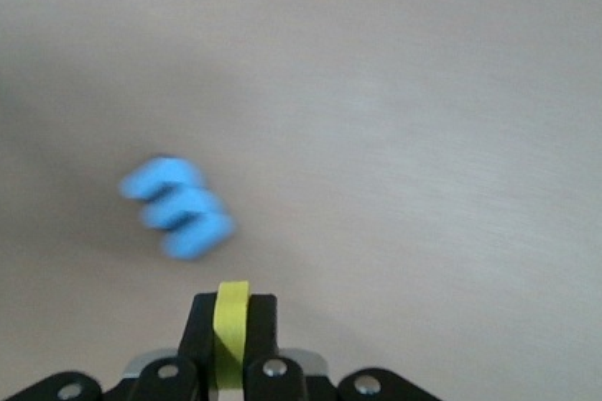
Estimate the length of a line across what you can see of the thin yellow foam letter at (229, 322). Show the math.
Actual size ≈ 2.7 cm
Opposite edges: (225, 389), (233, 282)
Apparent size = √((233 − 225)² + (389 − 282)²) = 107 px
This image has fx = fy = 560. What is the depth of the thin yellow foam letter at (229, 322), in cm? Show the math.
Depth = focal length × actual size / apparent size = 560 × 2.7 / 107 = 14.1 cm
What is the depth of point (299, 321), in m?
0.221
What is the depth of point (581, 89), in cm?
22.6
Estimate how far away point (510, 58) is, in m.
0.224
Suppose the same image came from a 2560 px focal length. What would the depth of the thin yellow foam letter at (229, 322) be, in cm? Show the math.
Depth = focal length × actual size / apparent size = 2560 × 2.7 / 107 = 64.6 cm
